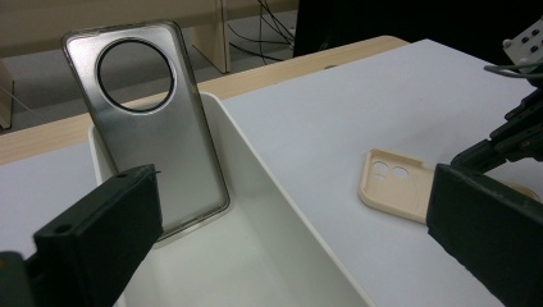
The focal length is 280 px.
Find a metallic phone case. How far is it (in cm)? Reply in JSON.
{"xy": [156, 136], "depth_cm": 21.7}
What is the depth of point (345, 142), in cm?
33.9
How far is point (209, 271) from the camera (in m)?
0.214
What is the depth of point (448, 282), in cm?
21.6
